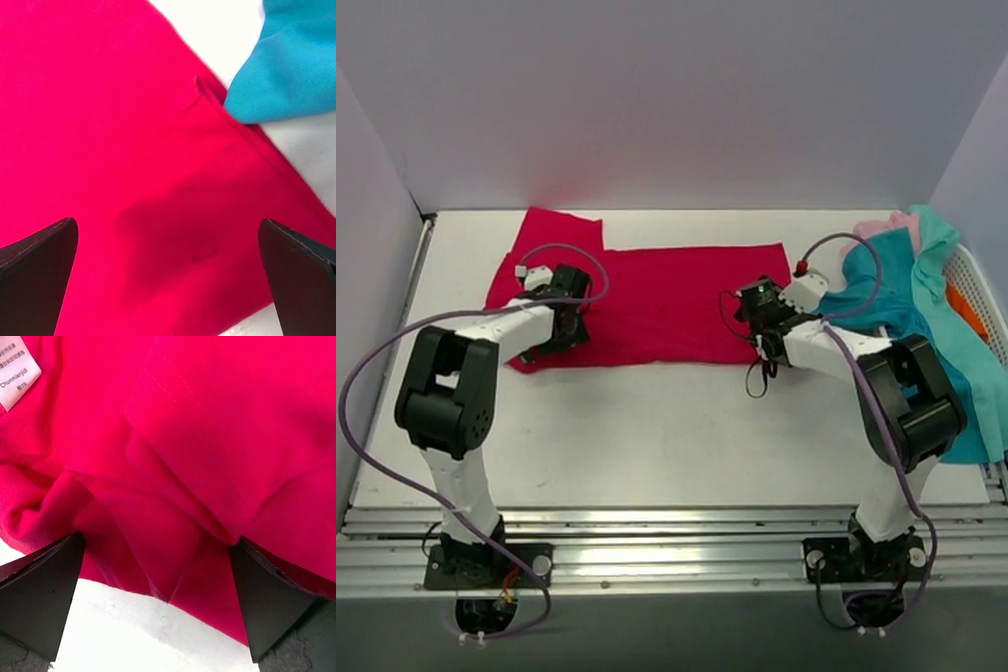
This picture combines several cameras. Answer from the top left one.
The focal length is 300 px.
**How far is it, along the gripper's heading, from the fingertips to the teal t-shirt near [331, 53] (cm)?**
About 4.2 cm

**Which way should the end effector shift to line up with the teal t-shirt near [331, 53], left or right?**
Right

